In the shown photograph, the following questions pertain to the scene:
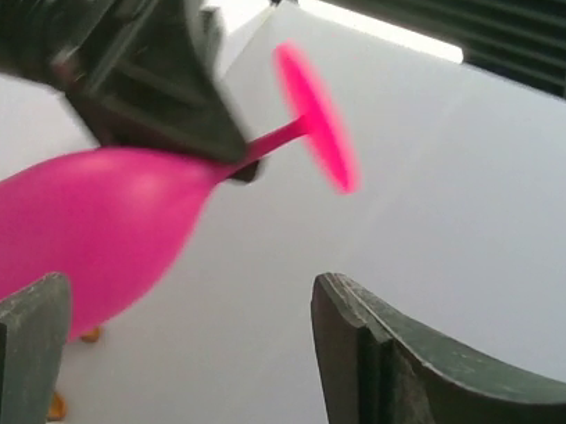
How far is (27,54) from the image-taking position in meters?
0.28

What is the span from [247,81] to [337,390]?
898 millimetres

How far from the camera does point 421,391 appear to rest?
0.263ft

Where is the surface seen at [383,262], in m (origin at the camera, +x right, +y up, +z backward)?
(0.139, -0.072, -0.788)

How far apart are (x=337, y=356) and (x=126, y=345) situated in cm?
82.0

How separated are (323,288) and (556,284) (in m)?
0.65

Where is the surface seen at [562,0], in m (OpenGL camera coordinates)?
(1.089, 0.830, -2.271)

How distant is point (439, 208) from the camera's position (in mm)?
789

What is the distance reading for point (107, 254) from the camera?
0.21 metres

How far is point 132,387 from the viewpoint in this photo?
84.8 centimetres

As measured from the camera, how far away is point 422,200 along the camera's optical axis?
2.627ft

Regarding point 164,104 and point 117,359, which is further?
point 117,359

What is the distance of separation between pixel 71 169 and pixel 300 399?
2.034 feet

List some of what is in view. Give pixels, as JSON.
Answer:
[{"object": "wine glass", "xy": [75, 229]}]

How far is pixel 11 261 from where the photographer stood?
200 mm

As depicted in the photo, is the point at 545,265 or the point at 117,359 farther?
the point at 117,359

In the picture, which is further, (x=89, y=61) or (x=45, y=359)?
(x=89, y=61)

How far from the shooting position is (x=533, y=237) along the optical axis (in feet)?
2.40
